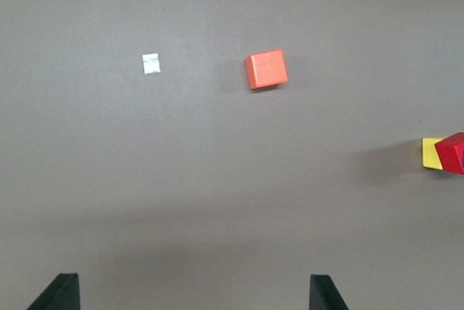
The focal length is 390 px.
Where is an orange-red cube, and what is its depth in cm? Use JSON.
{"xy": [266, 70], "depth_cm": 57.9}
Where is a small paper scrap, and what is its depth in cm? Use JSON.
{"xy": [151, 64], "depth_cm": 61.0}
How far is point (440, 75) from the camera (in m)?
0.673
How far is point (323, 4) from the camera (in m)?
0.641
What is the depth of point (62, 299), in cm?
13.4
